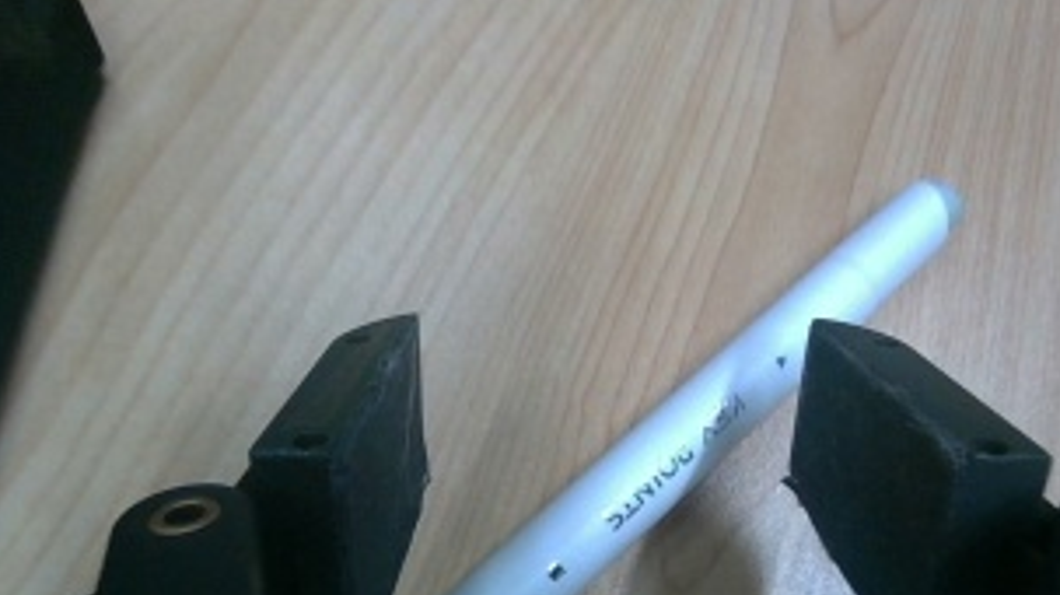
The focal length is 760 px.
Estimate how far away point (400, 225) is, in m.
0.141
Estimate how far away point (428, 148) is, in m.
0.150
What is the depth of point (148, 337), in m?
0.129
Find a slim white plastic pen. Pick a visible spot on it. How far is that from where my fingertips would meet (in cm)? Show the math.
Where the fingertips would meet: at (606, 404), depth ≈ 11.4 cm
Slim white plastic pen: at (676, 460), depth ≈ 11.7 cm
Forward = object depth - fingertip depth = 11.7 - 11.4 = 0.3 cm
Right of the fingertips ≈ 1.1 cm
Down from the fingertips ≈ 0.9 cm
Total distance = sqrt(forward^2 + right^2 + down^2) = sqrt(0.3^2 + 1.1^2 + 0.9^2) = 1.5 cm
